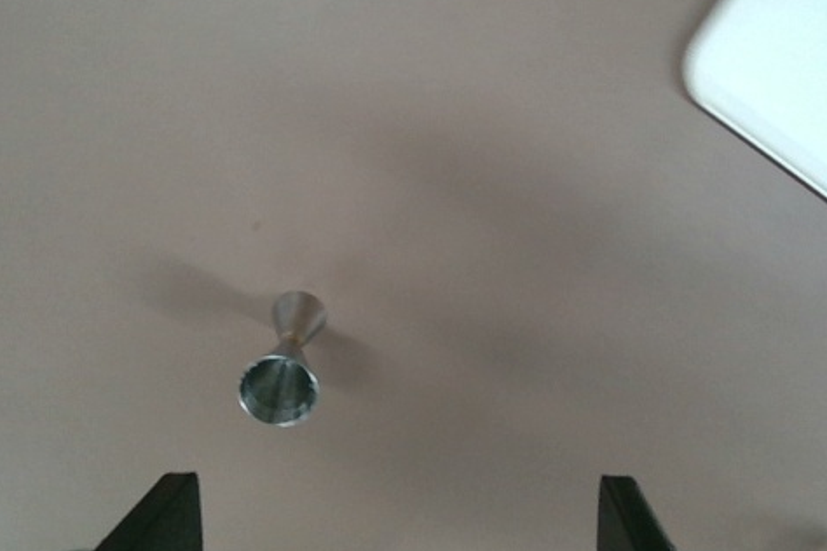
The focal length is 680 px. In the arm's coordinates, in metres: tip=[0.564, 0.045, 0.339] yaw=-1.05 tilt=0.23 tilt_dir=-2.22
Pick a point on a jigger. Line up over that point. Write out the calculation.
Jigger: at (281, 386)
Spot straight below the gripper: (382, 206)
Error right in the image ≈ -0.067 m
Error up in the image ≈ -0.089 m
Image right, in the arm's axes = (cos(yaw), sin(yaw)) = (cos(-1.05), sin(-1.05)) = (0.498, -0.867)
Image up, in the arm's axes = (-sin(yaw), cos(yaw)) = (0.867, 0.498)
Move = error right × image right + error up × image up = -0.067 × (0.498, -0.867) + (-0.089) × (0.867, 0.498) = (-0.111, 0.014) m
Target = tip + move = (0.564, 0.045) + (-0.111, 0.014) = (0.453, 0.059) m
Distance to move = √((-0.111)² + 0.014²) = 0.112 m
Lined up to begin with (within 0.02 m)? 0.112 ≥ 0.02, so no
